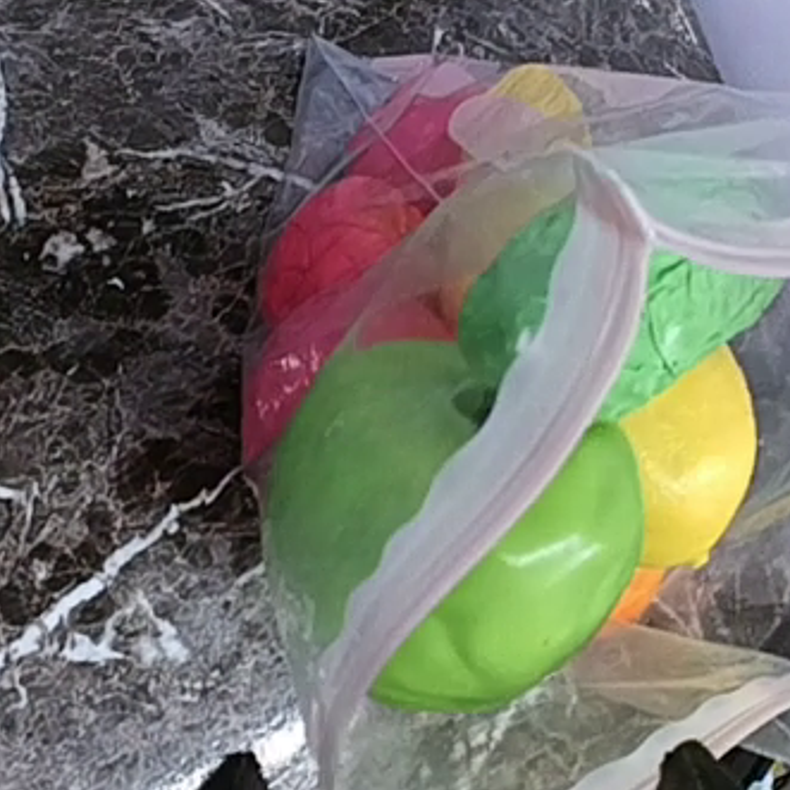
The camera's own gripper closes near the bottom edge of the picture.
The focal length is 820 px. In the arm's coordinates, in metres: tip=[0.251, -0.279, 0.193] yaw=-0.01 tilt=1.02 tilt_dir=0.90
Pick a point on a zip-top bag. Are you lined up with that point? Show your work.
Zip-top bag: pixel (602, 328)
Going straight down, the gripper lands at: (43, 671)
Error right in the picture ≈ 0.000 m
Error up in the picture ≈ 0.054 m
Picture right, in the arm's axes = (cos(yaw), sin(yaw)) = (cos(-0.01), sin(-0.01)) = (1.000, -0.010)
Picture up, in the arm's axes = (-sin(yaw), cos(yaw)) = (0.010, 1.000)
Move = error right × picture right + error up × picture up = 0.000 × (1.000, -0.010) + 0.054 × (0.010, 1.000) = (0.001, 0.054) m
Goal = tip + move = (0.251, -0.279) + (0.001, 0.054) = (0.252, -0.225) m
Length of the move = √(0.001² + 0.054²) = 0.054 m
Lined up (within 0.02 m)? 0.054 ≥ 0.02, so no
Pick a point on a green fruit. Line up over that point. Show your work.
Green fruit: pixel (390, 409)
Going straight down, the gripper lands at: (43, 671)
Error right in the picture ≈ 0.018 m
Error up in the picture ≈ 0.059 m
Picture right, in the arm's axes = (cos(yaw), sin(yaw)) = (cos(-0.01), sin(-0.01)) = (1.000, -0.010)
Picture up, in the arm's axes = (-sin(yaw), cos(yaw)) = (0.010, 1.000)
Move = error right × picture right + error up × picture up = 0.018 × (1.000, -0.010) + 0.059 × (0.010, 1.000) = (0.019, 0.059) m
Goal = tip + move = (0.251, -0.279) + (0.019, 0.059) = (0.270, -0.220) m
Length of the move = √(0.019² + 0.059²) = 0.062 m
Lined up to begin with (within 0.02 m)? 0.062 ≥ 0.02, so no
